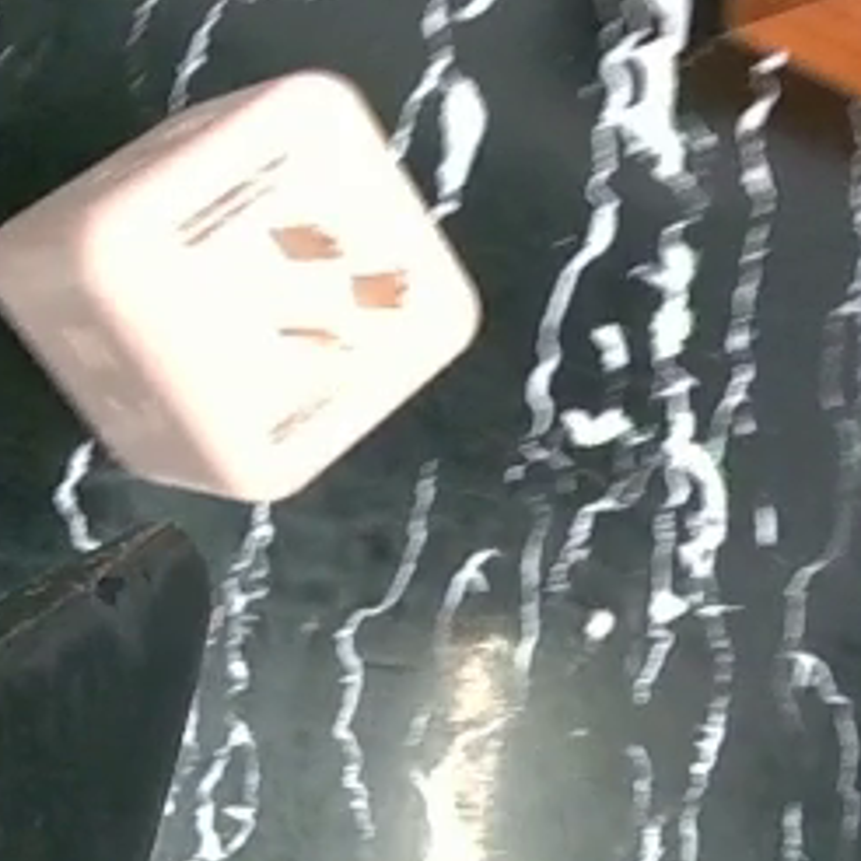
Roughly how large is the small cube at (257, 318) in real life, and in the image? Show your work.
True size ≈ 6.1 cm
Edges: (140, 142), (346, 451)
Apparent size = √((346 − 140)² + (451 − 142)²) = 371 px
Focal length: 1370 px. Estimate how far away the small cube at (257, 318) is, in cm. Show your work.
Depth = focal length × true size / apparent size = 1370 × 6.1 / 371 = 22.5 cm
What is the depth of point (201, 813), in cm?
27.3
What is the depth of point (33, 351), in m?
0.256
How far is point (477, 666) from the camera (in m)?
0.312
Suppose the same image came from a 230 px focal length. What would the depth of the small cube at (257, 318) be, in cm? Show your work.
Depth = focal length × true size / apparent size = 230 × 6.1 / 371 = 3.8 cm
